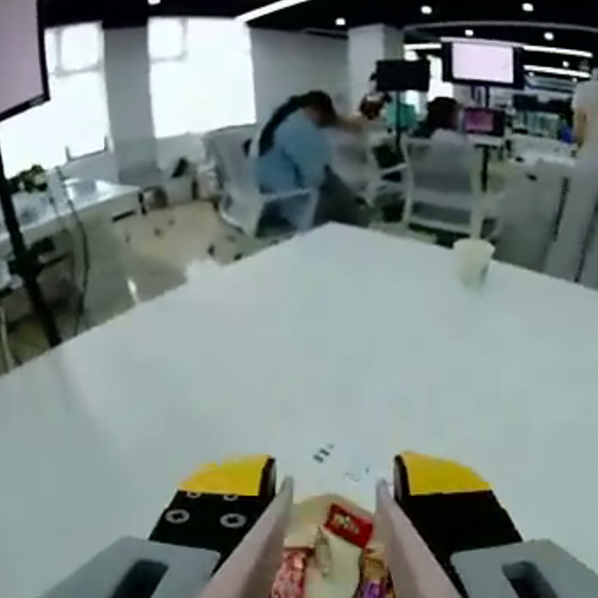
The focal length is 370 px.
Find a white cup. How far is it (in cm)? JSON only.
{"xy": [473, 261], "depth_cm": 63.8}
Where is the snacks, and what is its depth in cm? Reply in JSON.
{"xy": [367, 595], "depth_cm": 20.7}
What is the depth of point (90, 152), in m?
3.57
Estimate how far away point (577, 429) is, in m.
0.35
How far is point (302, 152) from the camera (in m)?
1.81
